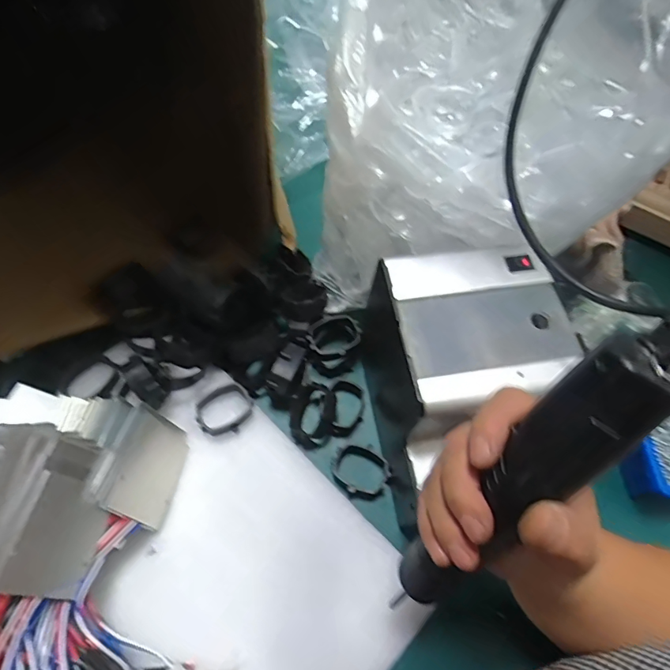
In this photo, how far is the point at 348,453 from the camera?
399 mm

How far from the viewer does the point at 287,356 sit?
0.396m

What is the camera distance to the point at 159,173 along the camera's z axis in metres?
0.457

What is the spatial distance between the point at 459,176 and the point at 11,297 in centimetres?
39.9

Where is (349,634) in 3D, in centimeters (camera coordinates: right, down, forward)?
(1.1, 22.5, 34.2)

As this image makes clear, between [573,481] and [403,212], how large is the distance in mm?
230

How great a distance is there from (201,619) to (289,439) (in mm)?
148

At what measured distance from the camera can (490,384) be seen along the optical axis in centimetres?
30.6

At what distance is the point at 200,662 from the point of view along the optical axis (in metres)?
0.327

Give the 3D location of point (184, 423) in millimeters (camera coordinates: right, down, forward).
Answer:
(-133, 78, 401)

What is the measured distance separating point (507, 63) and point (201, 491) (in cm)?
41.6

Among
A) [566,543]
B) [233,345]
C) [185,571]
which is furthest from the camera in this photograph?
[233,345]

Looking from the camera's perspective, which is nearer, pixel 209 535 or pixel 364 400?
pixel 209 535

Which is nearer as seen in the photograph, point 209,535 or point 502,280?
point 502,280

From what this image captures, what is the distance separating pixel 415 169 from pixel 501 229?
75mm

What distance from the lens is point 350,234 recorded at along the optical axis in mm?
413

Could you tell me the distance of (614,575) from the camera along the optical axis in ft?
0.927

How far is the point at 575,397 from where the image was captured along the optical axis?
0.189 m

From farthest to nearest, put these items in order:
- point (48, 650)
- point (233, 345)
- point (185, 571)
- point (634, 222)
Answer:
point (634, 222) → point (233, 345) → point (185, 571) → point (48, 650)

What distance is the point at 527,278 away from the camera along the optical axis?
0.329 meters

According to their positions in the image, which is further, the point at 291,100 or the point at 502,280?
the point at 291,100

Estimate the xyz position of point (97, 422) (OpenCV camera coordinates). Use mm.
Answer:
(-181, 67, 347)

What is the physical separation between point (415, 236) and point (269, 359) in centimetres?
16.6
